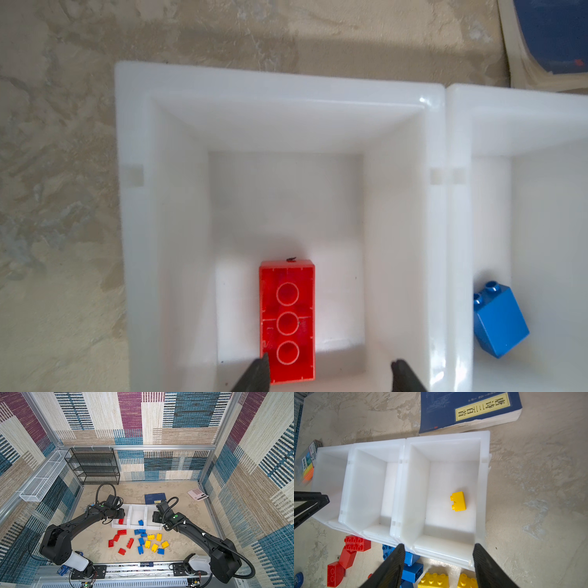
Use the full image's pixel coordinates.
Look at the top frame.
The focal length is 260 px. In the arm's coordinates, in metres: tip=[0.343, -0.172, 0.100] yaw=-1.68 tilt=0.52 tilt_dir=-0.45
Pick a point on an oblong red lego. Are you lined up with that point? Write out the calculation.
Oblong red lego: pixel (286, 322)
Where the gripper would land: (310, 321)
Gap right in the picture ≈ -0.013 m
Gap up in the picture ≈ 0.001 m
Picture right, in the arm's axes = (cos(yaw), sin(yaw)) = (cos(-1.68), sin(-1.68)) = (-0.109, -0.994)
Picture up, in the arm's axes = (-sin(yaw), cos(yaw)) = (0.994, -0.109)
Move = gap right × picture right + gap up × picture up = -0.013 × (-0.109, -0.994) + 0.001 × (0.994, -0.109) = (0.002, 0.013) m
Goal = tip + move = (0.343, -0.172) + (0.002, 0.013) = (0.345, -0.159) m
Length of the move = √(0.002² + 0.013²) = 0.013 m
Lined up (within 0.02 m)? 0.013 < 0.02, so yes
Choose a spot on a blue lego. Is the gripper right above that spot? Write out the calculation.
Blue lego: pixel (499, 322)
Where the gripper would land: (310, 321)
Gap right in the picture ≈ 0.135 m
Gap up in the picture ≈ -0.011 m
Picture right, in the arm's axes = (cos(yaw), sin(yaw)) = (cos(-1.68), sin(-1.68)) = (-0.109, -0.994)
Picture up, in the arm's axes = (-sin(yaw), cos(yaw)) = (0.994, -0.109)
Move = gap right × picture right + gap up × picture up = 0.135 × (-0.109, -0.994) + (-0.011) × (0.994, -0.109) = (-0.026, -0.133) m
Goal = tip + move = (0.343, -0.172) + (-0.026, -0.133) = (0.317, -0.305) m
Length of the move = √((-0.026)² + (-0.133)²) = 0.136 m
Lined up (within 0.02 m)? 0.136 ≥ 0.02, so no
